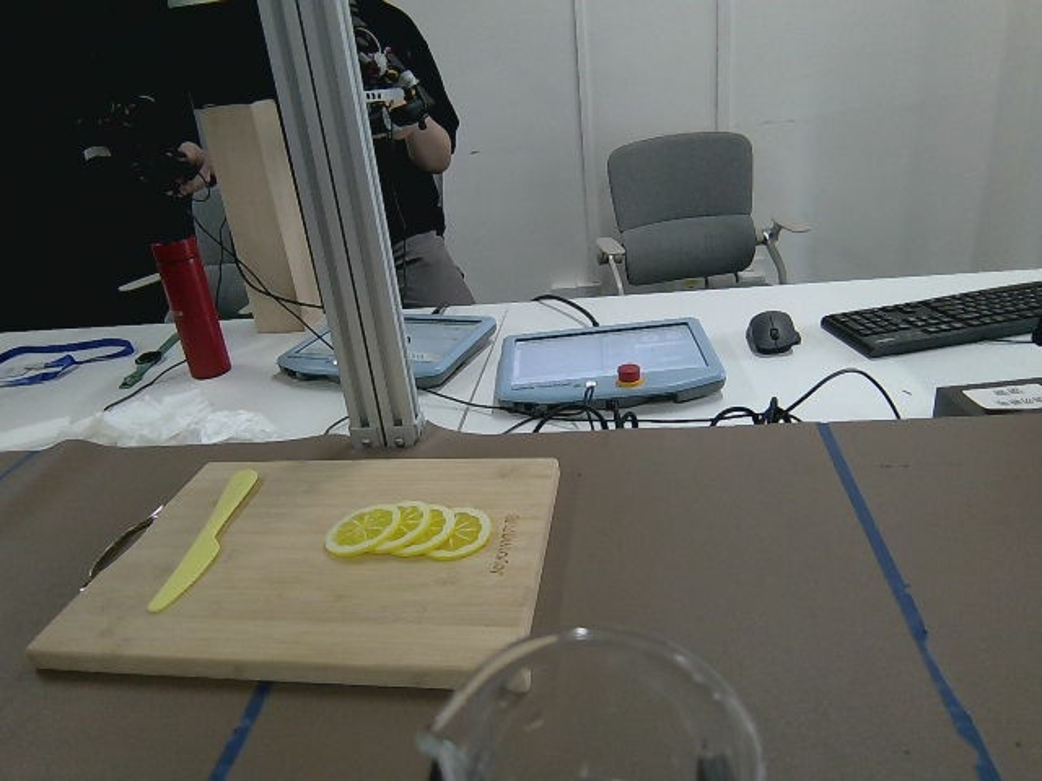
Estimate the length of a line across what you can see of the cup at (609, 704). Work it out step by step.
True size: about 16.5 cm
Opposite edges: (446, 704), (741, 704)
Size in pixels = 741 - 446 = 295 px
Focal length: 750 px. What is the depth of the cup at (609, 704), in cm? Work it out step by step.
Depth = focal length * true size / size in pixels = 750 * 16.5 / 295 = 41.9 cm
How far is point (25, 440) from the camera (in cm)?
106.3
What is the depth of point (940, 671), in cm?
42.4
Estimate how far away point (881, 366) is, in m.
1.003
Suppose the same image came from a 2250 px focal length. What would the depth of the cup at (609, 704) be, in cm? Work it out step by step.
Depth = focal length * true size / size in pixels = 2250 * 16.5 / 295 = 125.8 cm
